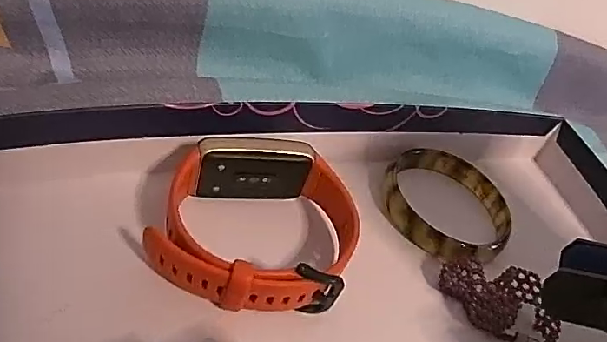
<question>open gripper how much for the orange watch? Measure in centimetres.</question>
<answer>about 6.6 cm</answer>
